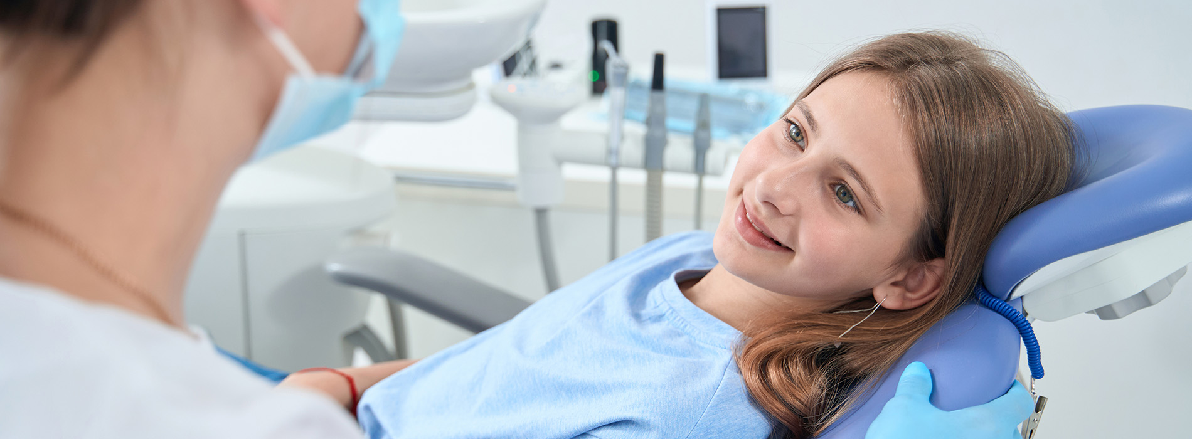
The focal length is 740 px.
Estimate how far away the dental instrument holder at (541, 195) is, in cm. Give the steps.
Edges: (502, 80), (559, 286)
Real size ≈ 37.5 cm
Apparent size = sqrt((559 - 502)^2 + (286 - 80)^2) = 214 px
Distance = focal length * real size / apparent size = 740 * 37.5 / 214 = 129.7 cm
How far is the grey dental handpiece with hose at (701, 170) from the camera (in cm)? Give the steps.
Edges: (702, 93), (701, 228)
Real size ≈ 21.9 cm
Apparent size = sqrt((702 - 701)^2 + (228 - 93)^2) = 135 px
Distance = focal length * real size / apparent size = 740 * 21.9 / 135 = 120.0 cm
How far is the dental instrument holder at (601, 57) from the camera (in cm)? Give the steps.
Edges: (603, 18), (603, 93)
Real size ≈ 19.3 cm
Apparent size = 93 - 18 = 75 px
Distance = focal length * real size / apparent size = 740 * 19.3 / 75 = 190.4 cm
